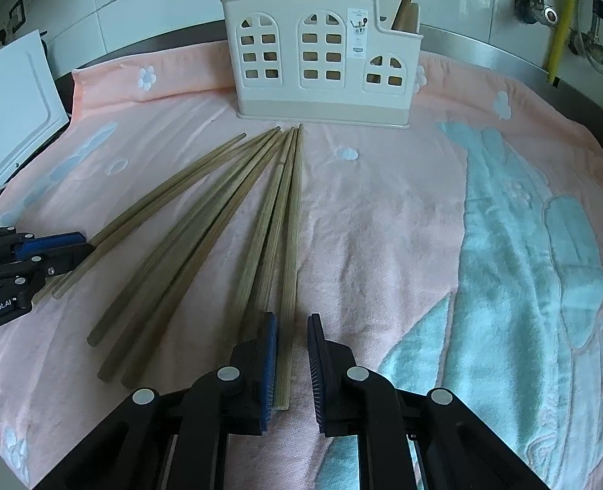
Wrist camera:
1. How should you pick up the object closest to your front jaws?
Close the jaws gently across its narrow width and lift it slowly so that it doesn't roll or twist.
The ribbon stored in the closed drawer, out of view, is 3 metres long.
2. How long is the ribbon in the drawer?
3 metres
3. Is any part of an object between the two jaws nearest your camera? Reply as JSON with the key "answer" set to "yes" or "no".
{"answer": "yes"}
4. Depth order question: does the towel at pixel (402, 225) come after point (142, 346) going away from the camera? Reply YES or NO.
YES
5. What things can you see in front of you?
I can see several long thin sticks like chopsticks, a white plastic basket, a pink and blue cloth, a white panel at the left, and black grippers.
